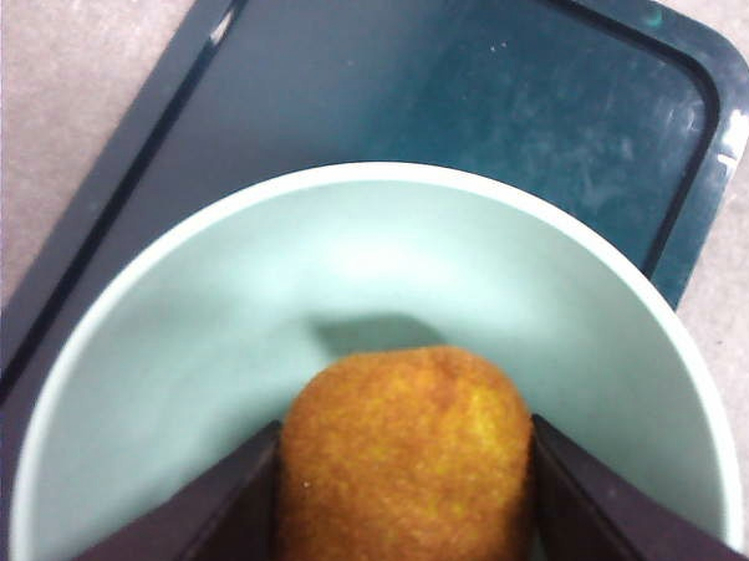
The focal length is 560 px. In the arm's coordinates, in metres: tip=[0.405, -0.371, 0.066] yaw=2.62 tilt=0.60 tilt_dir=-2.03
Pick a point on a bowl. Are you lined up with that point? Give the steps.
Bowl: pixel (316, 266)
Where the gripper would land if lowered vertically: (412, 435)
Offset right in the image ≈ -0.022 m
Offset up in the image ≈ 0.039 m
Image right, in the arm's axes = (cos(yaw), sin(yaw)) = (cos(2.62), sin(2.62)) = (-0.867, 0.498)
Image up, in the arm's axes = (-sin(yaw), cos(yaw)) = (-0.498, -0.867)
Move = offset right · image right + offset up · image up = -0.022 · (-0.867, 0.498) + 0.039 · (-0.498, -0.867) = (0.000, -0.045) m
Goal = tip + move = (0.405, -0.371) + (0.000, -0.045) = (0.405, -0.416) m
Distance to move = √(0.000² + (-0.045)²) = 0.045 m
Lined up (within 0.02 m)? 0.045 ≥ 0.02, so no
